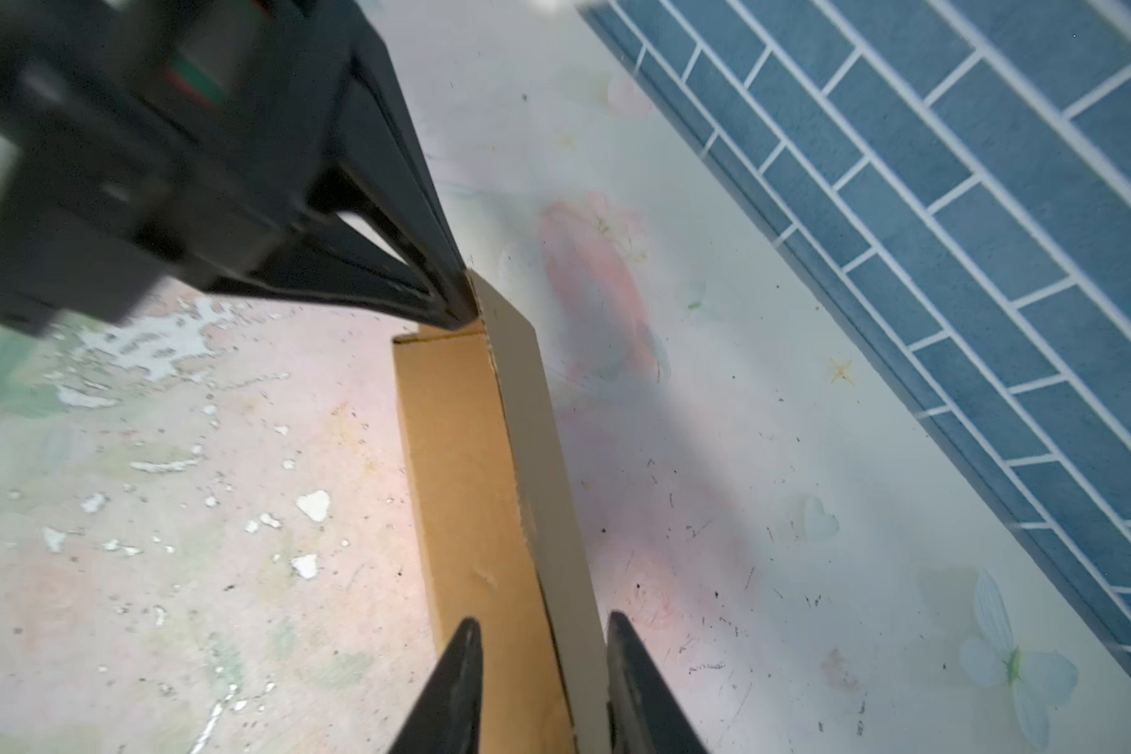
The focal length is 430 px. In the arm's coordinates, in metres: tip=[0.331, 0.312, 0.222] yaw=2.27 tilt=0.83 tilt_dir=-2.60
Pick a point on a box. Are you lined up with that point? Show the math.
Box: at (465, 471)
Where the gripper would land if lowered vertically: (479, 585)
Gap right in the picture ~ -0.015 m
Gap up in the picture ~ 0.043 m
Picture right, in the arm's axes = (cos(yaw), sin(yaw)) = (cos(2.27), sin(2.27)) = (-0.644, 0.765)
Picture up, in the arm's axes = (-sin(yaw), cos(yaw)) = (-0.765, -0.644)
Move = gap right * picture right + gap up * picture up = -0.015 * (-0.644, 0.765) + 0.043 * (-0.765, -0.644) = (-0.023, -0.039) m
New position = tip + move = (0.331, 0.312) + (-0.023, -0.039) = (0.308, 0.273) m
Distance to move = sqrt((-0.023)**2 + (-0.039)**2) = 0.045 m
Lined up (within 0.02 m)? 0.045 >= 0.02, so no
